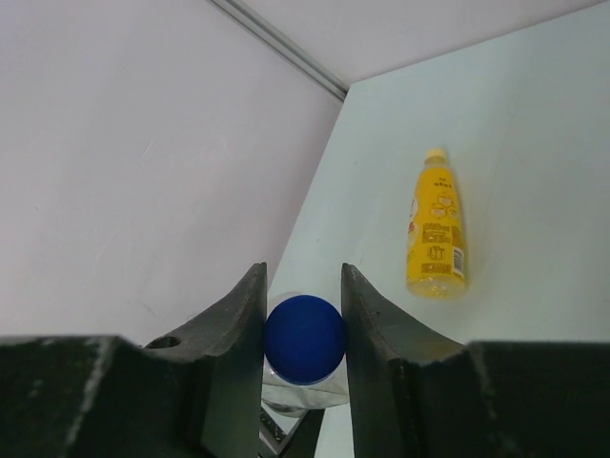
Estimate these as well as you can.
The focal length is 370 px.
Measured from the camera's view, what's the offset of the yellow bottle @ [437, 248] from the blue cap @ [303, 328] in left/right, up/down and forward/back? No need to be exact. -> 0.15 meters right / 0.01 meters up / 0.31 meters forward
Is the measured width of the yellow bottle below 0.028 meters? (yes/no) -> no
